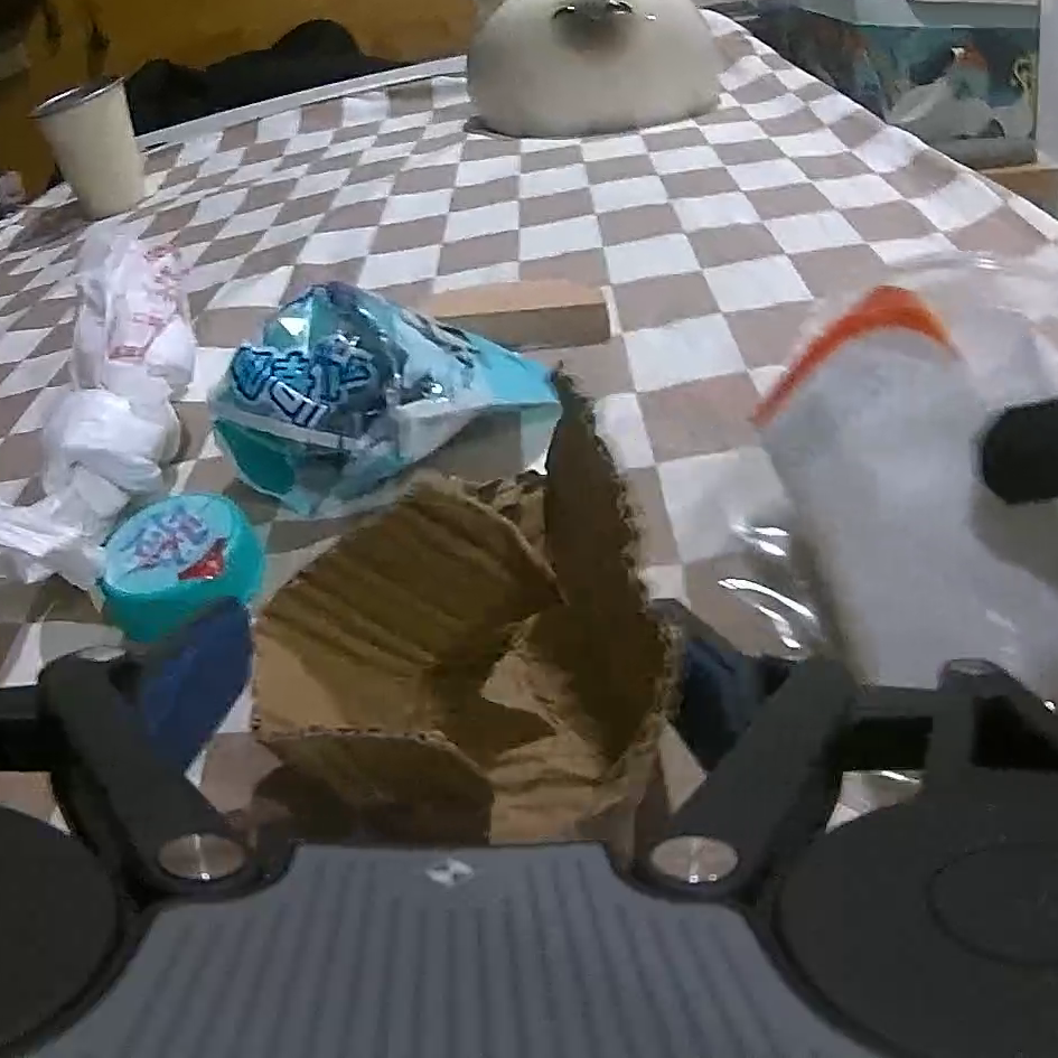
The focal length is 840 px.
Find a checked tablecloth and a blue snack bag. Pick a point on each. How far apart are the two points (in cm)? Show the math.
Checked tablecloth: pixel (730, 208), depth ≈ 38.0 cm
Blue snack bag: pixel (361, 387), depth ≈ 23.0 cm
Difference in the image plane ≈ 18.6 cm
Depth difference = 38.0 - 23.0 = 15.0 cm
Total distance = sqrt(difference in the image plane^2 + depth difference^2) = sqrt(18.6^2 + 15.0^2) = 23.9 cm
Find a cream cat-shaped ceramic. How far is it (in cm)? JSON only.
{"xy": [590, 52], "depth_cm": 49.3}
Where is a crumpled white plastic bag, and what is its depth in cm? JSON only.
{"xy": [114, 410], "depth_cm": 24.3}
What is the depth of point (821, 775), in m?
0.074
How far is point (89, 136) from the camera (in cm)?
58.8
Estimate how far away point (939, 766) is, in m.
0.067
